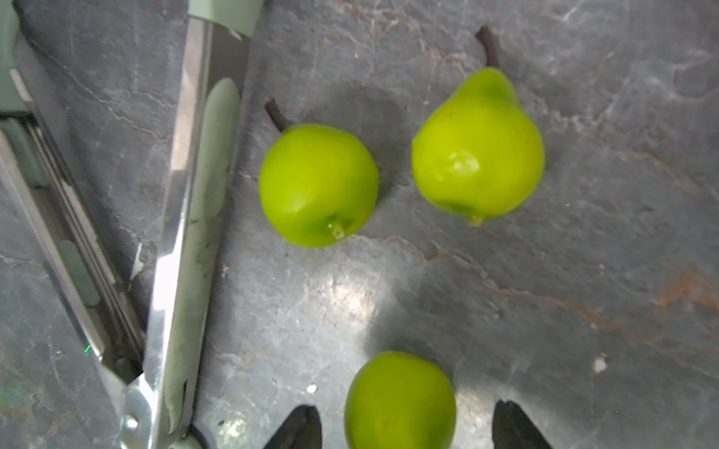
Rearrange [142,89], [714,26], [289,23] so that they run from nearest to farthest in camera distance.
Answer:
[714,26], [289,23], [142,89]

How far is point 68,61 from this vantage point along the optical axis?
0.147 metres

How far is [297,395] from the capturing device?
13.2 centimetres

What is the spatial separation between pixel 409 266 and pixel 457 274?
1.5 centimetres

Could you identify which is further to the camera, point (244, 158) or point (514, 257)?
point (244, 158)

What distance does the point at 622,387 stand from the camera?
92 mm

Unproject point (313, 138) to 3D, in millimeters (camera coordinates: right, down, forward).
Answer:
(-11, -20, 90)

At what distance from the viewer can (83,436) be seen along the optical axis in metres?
0.177

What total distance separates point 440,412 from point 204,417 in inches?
3.98

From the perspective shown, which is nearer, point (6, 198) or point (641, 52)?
point (641, 52)

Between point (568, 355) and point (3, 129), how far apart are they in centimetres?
19.3

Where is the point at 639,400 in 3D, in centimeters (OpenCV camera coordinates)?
(7.8, 4.6, 9.1)

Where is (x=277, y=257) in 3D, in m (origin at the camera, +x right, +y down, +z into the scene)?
(-0.027, 0.010, 0.127)

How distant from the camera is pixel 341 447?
0.128 m

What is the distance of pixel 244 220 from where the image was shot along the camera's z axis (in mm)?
129

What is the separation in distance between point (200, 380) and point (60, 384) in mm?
76

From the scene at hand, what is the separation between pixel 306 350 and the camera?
0.420 ft

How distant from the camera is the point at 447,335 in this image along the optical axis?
0.356 ft

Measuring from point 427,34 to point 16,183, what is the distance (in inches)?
5.61

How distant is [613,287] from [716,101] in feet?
0.161

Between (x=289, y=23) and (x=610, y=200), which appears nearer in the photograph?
(x=610, y=200)

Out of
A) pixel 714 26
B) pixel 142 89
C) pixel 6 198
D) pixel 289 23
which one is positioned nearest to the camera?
pixel 714 26

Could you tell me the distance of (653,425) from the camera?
0.090 metres
